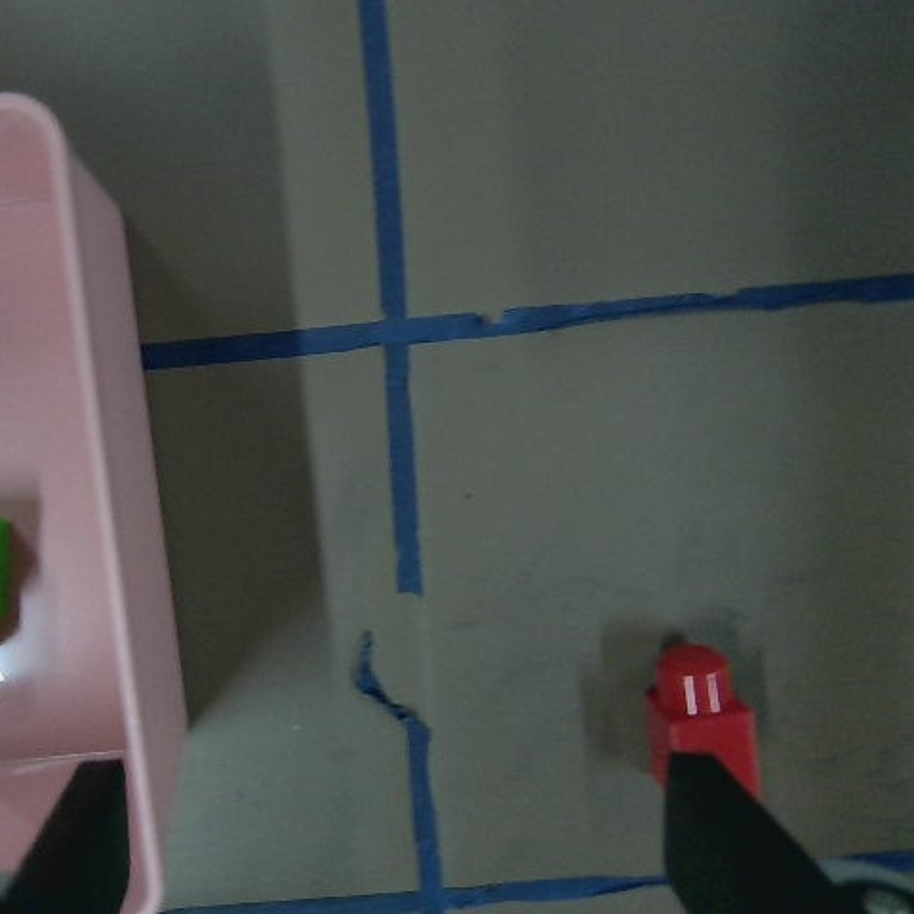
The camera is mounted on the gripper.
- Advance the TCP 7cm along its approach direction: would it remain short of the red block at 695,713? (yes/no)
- Yes.
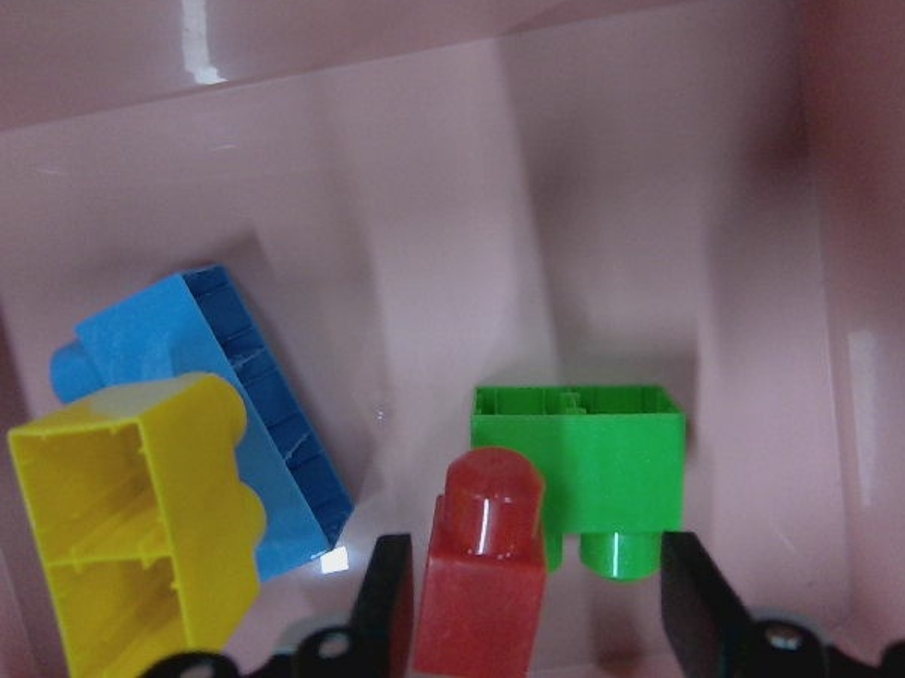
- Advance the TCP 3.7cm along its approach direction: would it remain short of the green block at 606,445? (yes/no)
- Yes.
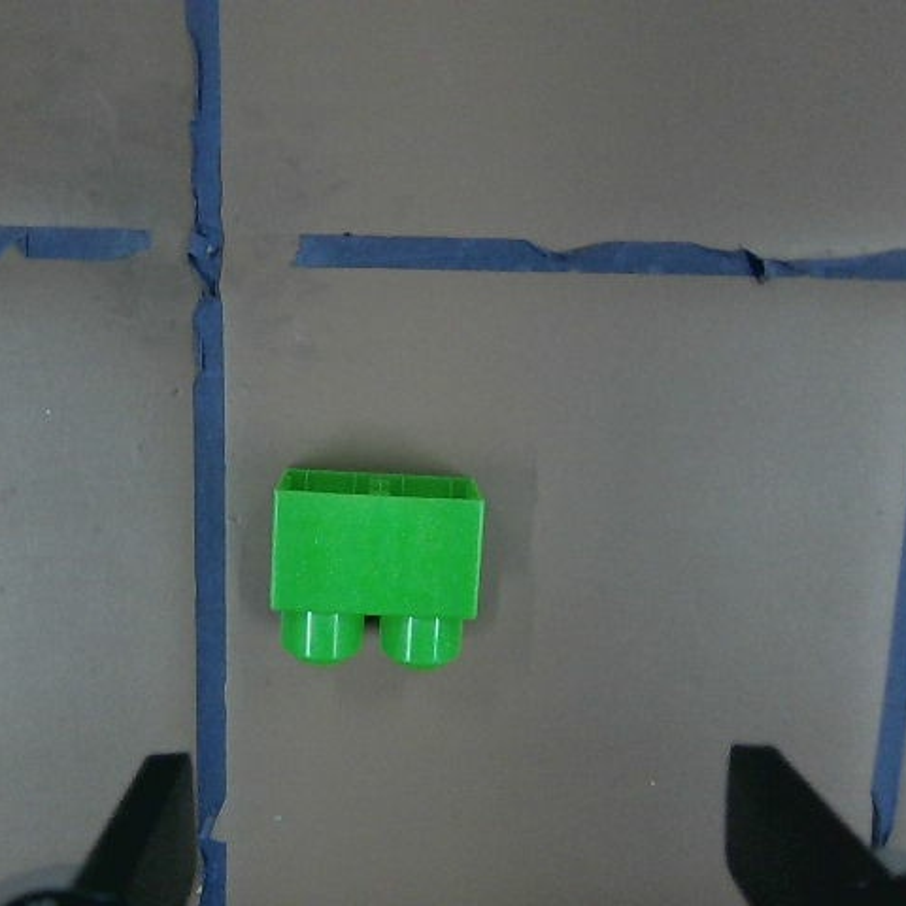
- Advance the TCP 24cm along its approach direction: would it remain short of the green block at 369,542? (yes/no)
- No.
